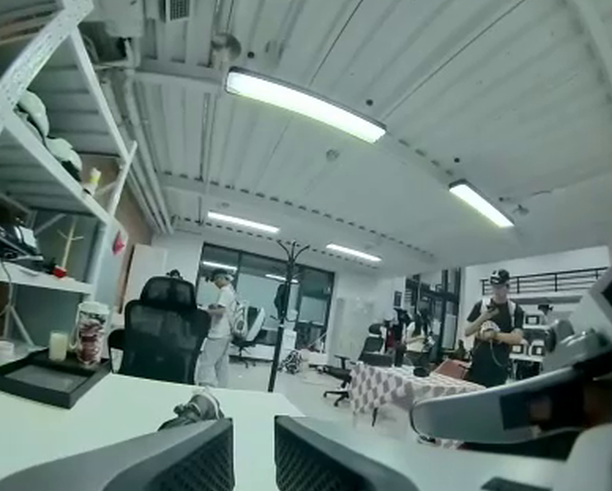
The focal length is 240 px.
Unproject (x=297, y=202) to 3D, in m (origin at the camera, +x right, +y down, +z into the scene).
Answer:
(-0.131, -0.692, 3.958)

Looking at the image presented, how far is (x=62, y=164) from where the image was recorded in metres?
0.721

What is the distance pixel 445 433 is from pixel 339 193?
3566mm

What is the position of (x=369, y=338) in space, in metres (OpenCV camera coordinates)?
(1.009, 1.365, 3.453)

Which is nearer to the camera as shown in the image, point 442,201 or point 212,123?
point 212,123

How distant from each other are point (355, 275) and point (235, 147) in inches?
150.24

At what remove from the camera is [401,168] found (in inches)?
112.17

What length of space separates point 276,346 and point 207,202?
314.6 centimetres

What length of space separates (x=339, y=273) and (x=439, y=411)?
17.408 feet

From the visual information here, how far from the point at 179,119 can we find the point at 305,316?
4039mm

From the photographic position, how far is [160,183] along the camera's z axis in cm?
319.1

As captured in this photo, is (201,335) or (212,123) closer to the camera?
(201,335)

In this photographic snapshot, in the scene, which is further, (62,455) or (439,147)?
(439,147)

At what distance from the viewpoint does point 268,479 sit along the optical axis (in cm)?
25.5

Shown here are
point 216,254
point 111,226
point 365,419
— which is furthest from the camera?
point 216,254

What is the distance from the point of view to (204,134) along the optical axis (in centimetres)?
256.2

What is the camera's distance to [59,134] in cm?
95.0

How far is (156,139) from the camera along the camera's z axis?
2.553m

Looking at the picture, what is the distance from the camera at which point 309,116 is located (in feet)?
5.857

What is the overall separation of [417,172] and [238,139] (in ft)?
6.436

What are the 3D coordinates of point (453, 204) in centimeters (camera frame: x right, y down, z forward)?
(207.6, -63.6, 330.9)

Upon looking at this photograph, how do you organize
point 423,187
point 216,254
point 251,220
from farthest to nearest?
point 216,254
point 251,220
point 423,187

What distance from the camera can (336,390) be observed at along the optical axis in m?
3.423
